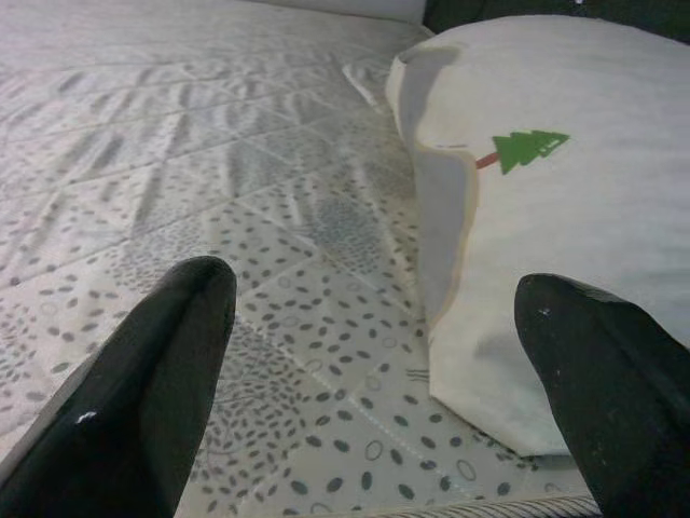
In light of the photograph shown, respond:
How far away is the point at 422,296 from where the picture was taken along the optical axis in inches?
13.43

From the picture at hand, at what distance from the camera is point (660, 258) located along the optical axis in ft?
0.729

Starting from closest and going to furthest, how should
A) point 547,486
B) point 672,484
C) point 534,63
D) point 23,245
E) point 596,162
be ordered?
point 672,484
point 547,486
point 596,162
point 23,245
point 534,63

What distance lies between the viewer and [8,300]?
0.873ft

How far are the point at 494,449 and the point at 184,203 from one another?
0.304m

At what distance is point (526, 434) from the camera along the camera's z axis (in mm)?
245

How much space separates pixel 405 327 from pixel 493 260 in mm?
80

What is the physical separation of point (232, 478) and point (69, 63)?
2.140ft

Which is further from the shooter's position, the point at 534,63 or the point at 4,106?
the point at 4,106

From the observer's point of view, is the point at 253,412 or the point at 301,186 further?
the point at 301,186

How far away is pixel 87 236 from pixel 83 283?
0.053m

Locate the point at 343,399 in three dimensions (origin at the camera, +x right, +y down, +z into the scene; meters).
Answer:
(-0.004, 0.080, 0.251)

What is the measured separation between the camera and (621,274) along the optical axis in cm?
22.3

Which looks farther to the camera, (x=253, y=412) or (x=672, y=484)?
(x=253, y=412)

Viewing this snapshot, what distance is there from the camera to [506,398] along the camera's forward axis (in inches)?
9.72

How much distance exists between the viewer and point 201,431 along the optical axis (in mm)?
81

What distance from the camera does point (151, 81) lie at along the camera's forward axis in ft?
1.980

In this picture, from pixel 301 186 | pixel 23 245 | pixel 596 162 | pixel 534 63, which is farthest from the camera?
pixel 301 186

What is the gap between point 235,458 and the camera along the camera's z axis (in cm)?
21.4

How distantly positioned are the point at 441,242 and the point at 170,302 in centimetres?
26.0

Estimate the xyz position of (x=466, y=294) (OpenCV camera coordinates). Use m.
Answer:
(0.071, 0.021, 0.271)

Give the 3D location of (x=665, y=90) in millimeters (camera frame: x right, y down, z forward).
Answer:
(215, -116, 300)

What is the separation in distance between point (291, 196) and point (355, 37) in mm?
771
